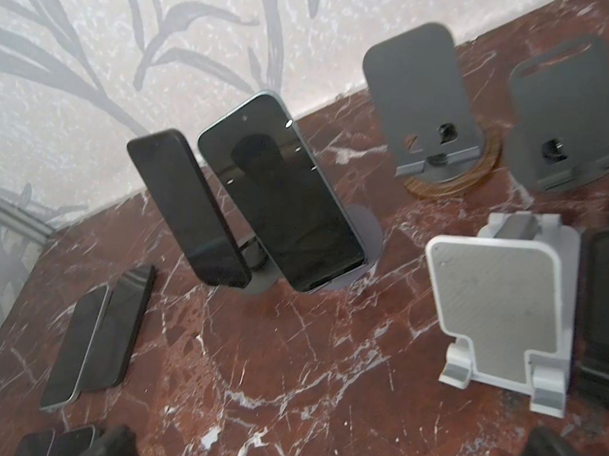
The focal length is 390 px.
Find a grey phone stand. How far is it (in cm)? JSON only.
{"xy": [566, 144], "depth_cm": 26.8}
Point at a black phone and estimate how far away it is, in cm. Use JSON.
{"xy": [61, 390], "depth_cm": 47.3}
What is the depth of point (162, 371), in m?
0.410
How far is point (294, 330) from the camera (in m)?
0.351
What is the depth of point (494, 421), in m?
0.239
